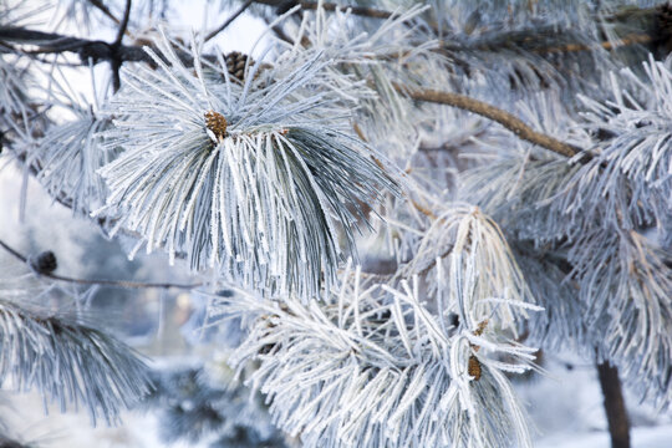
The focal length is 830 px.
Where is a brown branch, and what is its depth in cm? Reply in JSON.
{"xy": [492, 115], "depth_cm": 76.6}
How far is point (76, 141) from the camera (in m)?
0.660
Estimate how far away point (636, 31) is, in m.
1.014
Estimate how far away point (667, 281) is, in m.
0.809
